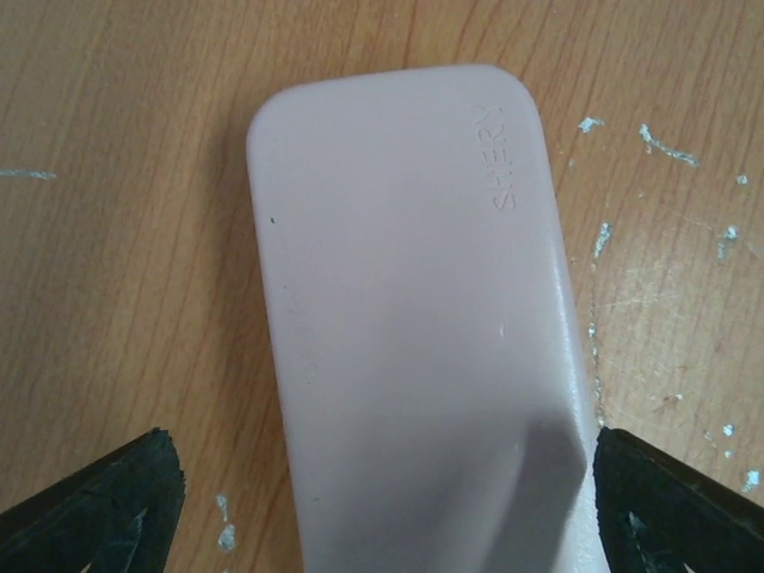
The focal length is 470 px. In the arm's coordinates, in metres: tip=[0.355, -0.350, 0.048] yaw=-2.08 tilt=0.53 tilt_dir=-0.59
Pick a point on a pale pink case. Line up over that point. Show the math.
Pale pink case: pixel (438, 418)
Where the gripper would land: (383, 454)
Offset right in the picture ≈ 0.012 m
Offset up in the picture ≈ 0.007 m
Picture right, in the arm's axes = (cos(yaw), sin(yaw)) = (cos(-2.08), sin(-2.08)) = (-0.487, -0.873)
Picture up, in the arm's axes = (-sin(yaw), cos(yaw)) = (0.873, -0.487)
Move = offset right · picture right + offset up · picture up = 0.012 · (-0.487, -0.873) + 0.007 · (0.873, -0.487) = (0.000, -0.014) m
New position = tip + move = (0.355, -0.350) + (0.000, -0.014) = (0.355, -0.364) m
Distance to move = √(0.000² + (-0.014)²) = 0.014 m
Lined up before moving (within 0.02 m)? 0.014 < 0.02, so yes
